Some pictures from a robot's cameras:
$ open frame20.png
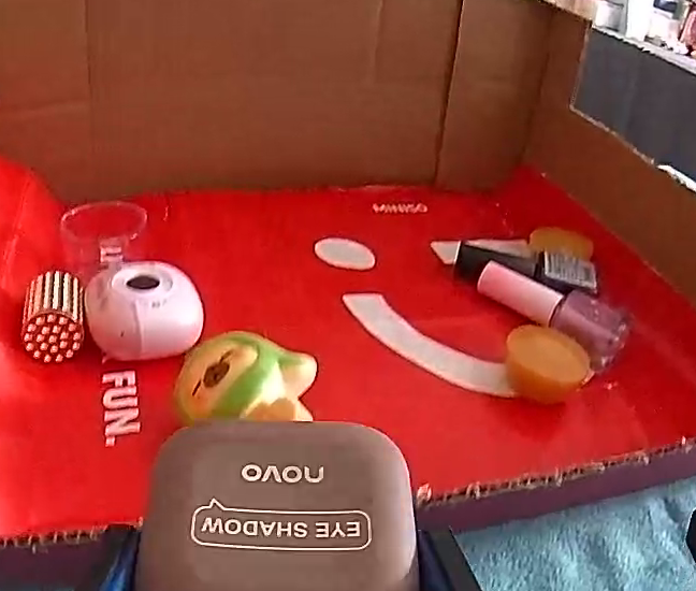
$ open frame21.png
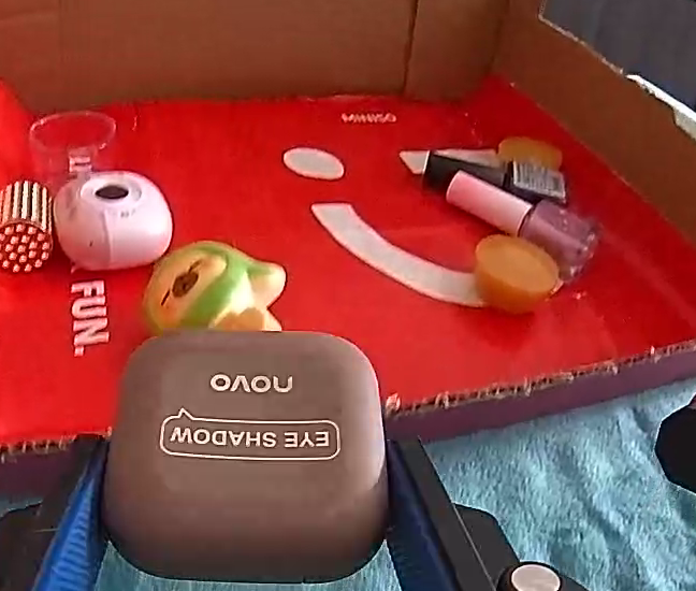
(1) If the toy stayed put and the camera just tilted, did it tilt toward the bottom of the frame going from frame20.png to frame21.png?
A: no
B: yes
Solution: B
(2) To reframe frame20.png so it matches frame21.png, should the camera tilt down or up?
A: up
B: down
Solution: B
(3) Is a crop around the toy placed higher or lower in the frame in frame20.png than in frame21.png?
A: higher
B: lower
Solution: B
